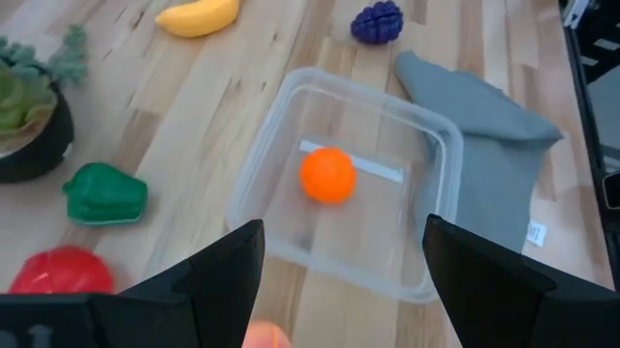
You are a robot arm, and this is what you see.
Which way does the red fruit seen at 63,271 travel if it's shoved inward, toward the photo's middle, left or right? right
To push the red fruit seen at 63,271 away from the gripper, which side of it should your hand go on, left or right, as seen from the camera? right
